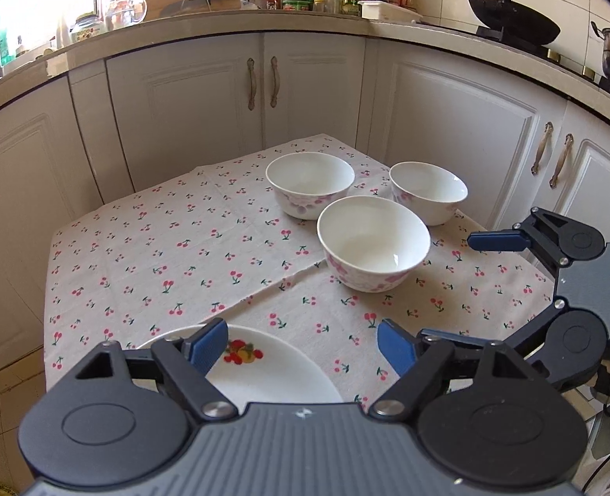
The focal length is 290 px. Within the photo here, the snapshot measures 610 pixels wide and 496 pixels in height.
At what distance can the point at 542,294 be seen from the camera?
27.1 cm

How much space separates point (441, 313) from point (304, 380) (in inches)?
6.20

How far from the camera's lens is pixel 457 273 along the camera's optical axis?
0.989ft

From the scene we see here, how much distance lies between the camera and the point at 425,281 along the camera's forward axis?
294 mm

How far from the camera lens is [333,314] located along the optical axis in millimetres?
264

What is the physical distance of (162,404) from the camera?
54 millimetres

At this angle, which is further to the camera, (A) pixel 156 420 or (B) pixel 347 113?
(B) pixel 347 113

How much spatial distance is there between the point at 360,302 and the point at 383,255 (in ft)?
0.230

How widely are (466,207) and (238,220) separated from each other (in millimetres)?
681

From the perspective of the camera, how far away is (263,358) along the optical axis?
19.7 centimetres

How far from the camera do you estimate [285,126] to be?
2.597 feet

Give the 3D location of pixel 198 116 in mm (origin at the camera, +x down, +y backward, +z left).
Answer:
(-318, -622, 256)

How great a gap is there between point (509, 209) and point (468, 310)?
0.547 m

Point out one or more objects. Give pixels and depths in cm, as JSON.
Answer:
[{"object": "cherry-print cloth", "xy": [170, 257], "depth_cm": 31.3}]

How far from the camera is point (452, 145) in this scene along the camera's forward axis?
705 mm

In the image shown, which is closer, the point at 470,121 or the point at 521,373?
the point at 521,373

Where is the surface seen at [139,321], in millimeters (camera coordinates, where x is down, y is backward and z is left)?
(72, -250, 164)

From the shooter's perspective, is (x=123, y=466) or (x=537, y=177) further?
(x=537, y=177)
